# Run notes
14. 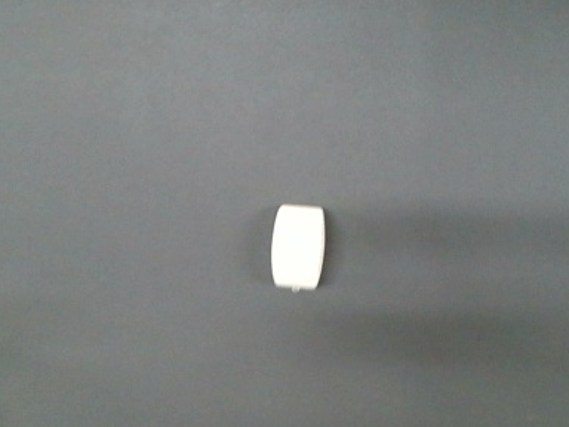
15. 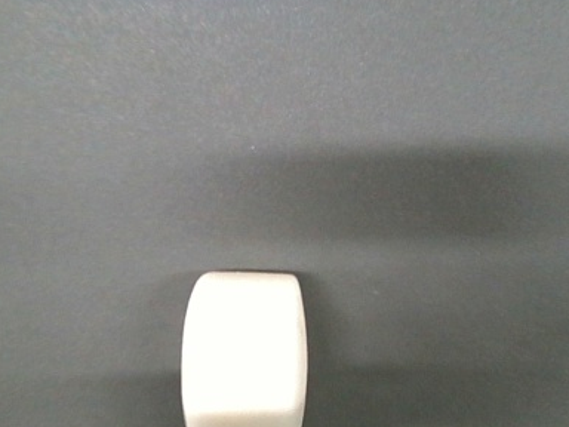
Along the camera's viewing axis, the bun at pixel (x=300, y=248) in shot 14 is 42 cm out.
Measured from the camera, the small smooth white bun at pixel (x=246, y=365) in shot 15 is 17 cm away.
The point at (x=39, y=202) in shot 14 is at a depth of 46 cm.
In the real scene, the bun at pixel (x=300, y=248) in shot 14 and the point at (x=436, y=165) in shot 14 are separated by 12 cm, point to point.
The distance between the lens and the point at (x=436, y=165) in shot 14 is 43 cm.
